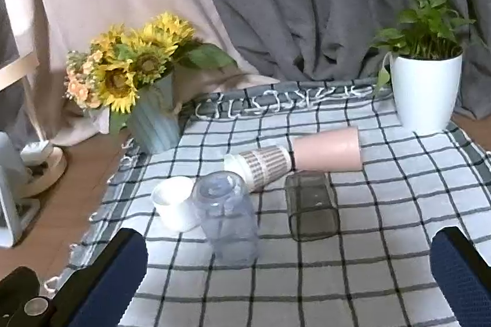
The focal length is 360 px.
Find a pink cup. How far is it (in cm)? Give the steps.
Pixel: (329, 151)
Opposite edges: (294, 156), (360, 147)
Apparent span = √((360 - 294)² + (156 - 147)²) = 67 px
True span ≈ 10.7 cm
Distance = focal length × true span / apparent span = 360 × 10.7 / 67 = 57.5 cm
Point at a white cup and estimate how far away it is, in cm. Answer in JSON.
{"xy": [171, 197], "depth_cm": 52.6}
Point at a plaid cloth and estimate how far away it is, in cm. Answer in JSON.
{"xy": [339, 320], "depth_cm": 35.5}
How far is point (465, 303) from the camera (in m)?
0.080
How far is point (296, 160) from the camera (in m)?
0.583
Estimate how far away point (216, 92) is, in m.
0.830
